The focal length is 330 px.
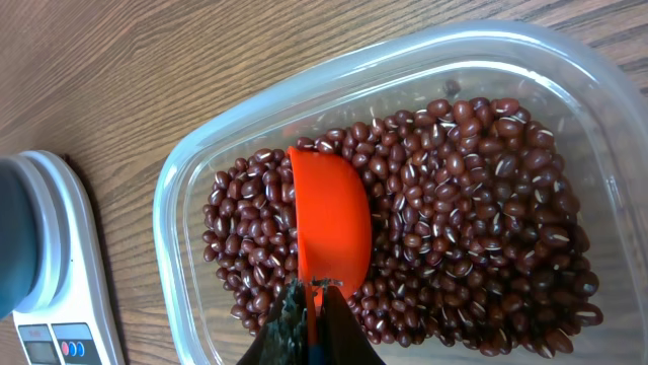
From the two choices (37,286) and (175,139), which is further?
(37,286)

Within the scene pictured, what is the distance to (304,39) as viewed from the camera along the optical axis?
18.0cm

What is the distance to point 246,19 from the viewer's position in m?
0.198

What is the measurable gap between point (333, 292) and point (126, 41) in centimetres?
27.1

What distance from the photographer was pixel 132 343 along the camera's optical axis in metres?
0.277

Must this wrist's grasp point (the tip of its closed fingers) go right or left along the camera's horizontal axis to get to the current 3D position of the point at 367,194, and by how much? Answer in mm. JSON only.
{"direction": "right", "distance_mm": 19}

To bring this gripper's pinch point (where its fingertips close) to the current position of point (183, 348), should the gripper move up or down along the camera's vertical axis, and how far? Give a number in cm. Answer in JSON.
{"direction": "down", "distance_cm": 3.2}

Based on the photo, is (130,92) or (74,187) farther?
(74,187)

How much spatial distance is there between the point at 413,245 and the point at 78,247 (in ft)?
0.905

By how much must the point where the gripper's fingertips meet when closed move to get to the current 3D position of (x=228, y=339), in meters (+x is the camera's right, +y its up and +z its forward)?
(-0.063, -0.072, 0.127)

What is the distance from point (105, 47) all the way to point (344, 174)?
26.2 cm

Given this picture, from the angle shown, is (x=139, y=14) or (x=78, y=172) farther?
(x=78, y=172)

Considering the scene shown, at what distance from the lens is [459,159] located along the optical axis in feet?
0.363

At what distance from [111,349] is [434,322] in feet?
0.900

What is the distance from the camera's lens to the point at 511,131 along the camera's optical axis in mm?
99

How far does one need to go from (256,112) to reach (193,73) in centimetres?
14.1

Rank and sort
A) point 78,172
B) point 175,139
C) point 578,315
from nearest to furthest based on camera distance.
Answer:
1. point 578,315
2. point 175,139
3. point 78,172

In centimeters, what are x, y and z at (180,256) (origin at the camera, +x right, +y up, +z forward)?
(-5.8, -3.1, 13.6)

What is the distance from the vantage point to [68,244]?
0.883ft

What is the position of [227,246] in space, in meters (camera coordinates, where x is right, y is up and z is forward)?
(-0.042, -0.029, 0.147)

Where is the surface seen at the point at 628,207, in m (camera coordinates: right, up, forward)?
(0.113, -0.010, 0.120)

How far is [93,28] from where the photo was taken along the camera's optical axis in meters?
0.278

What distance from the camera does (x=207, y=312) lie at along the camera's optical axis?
0.230 meters

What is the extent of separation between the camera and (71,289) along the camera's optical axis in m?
0.274

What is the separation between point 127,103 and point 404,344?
0.859 ft

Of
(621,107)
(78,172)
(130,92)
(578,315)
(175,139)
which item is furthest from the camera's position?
(78,172)

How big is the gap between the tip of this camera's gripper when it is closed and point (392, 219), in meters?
0.053
